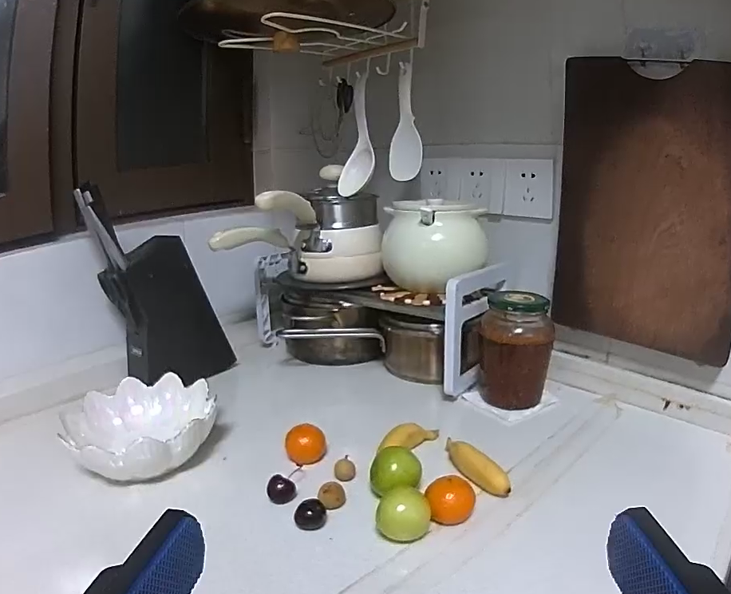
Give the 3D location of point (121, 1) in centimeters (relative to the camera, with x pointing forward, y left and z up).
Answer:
(69.3, 44.2, 54.6)

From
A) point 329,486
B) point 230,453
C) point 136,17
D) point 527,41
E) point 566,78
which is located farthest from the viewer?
point 136,17

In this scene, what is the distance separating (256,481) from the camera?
48.8cm

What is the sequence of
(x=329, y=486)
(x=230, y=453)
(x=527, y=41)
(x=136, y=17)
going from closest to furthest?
(x=329, y=486) → (x=230, y=453) → (x=527, y=41) → (x=136, y=17)

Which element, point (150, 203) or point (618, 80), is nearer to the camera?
point (618, 80)

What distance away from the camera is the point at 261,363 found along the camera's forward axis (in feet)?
2.72

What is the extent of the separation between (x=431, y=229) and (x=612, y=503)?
0.43 m

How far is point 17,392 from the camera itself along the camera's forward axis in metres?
0.62

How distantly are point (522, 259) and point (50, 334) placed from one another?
29.77 inches

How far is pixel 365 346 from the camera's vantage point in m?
0.81

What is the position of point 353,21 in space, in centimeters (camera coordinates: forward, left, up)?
(63.7, 2.5, 40.3)

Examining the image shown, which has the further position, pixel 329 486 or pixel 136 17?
pixel 136 17

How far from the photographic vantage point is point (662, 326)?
56.1 cm

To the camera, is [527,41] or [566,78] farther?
[527,41]

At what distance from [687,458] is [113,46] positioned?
1.07 m

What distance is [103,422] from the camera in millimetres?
552

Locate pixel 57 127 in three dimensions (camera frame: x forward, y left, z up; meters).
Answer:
(0.675, 0.514, 0.301)

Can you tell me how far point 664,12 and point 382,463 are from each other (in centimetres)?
67.5

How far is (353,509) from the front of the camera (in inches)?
17.25

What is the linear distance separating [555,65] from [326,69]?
413 millimetres

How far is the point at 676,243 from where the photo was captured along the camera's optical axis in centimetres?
53.4

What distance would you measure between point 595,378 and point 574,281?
5.87 inches

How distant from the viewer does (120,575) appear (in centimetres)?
7.5
